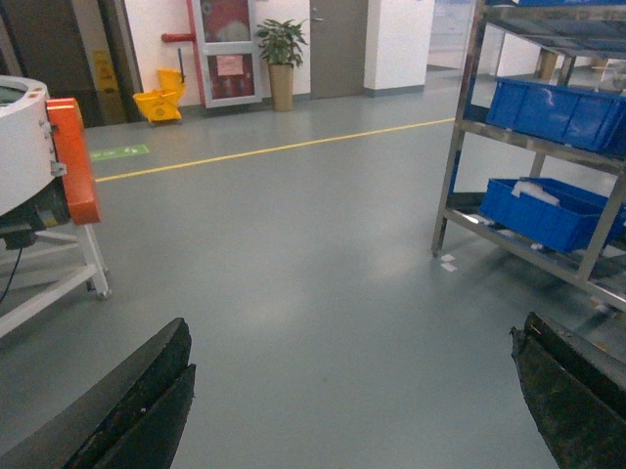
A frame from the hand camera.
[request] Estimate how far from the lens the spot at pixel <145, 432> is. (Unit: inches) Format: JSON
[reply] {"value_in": 3.2}
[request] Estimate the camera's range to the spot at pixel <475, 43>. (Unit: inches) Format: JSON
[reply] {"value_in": 59.1}
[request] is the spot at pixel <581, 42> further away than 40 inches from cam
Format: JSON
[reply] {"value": true}
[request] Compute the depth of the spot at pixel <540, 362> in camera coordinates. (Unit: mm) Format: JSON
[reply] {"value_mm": 91}
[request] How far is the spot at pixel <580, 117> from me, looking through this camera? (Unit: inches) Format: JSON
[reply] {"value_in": 52.4}
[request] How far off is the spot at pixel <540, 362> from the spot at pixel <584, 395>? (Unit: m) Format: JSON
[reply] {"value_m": 0.012}
